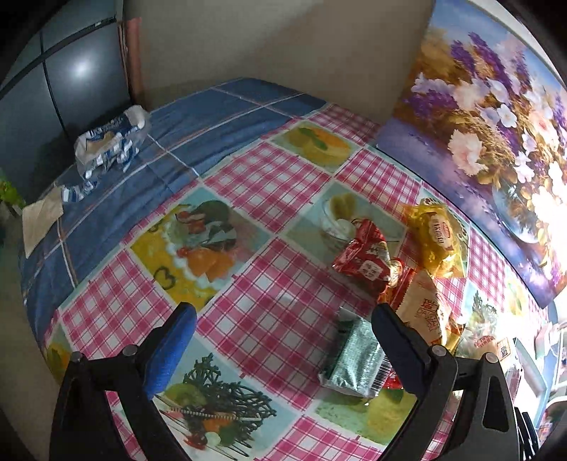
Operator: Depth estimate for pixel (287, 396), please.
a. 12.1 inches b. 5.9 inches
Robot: b
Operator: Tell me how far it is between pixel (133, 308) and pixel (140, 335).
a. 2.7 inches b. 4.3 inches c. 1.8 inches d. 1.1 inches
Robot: d
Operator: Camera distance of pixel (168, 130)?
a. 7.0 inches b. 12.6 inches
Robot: b
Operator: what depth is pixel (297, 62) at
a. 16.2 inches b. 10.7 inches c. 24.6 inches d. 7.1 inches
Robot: a
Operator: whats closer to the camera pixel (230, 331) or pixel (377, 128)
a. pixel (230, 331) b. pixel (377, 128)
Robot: a
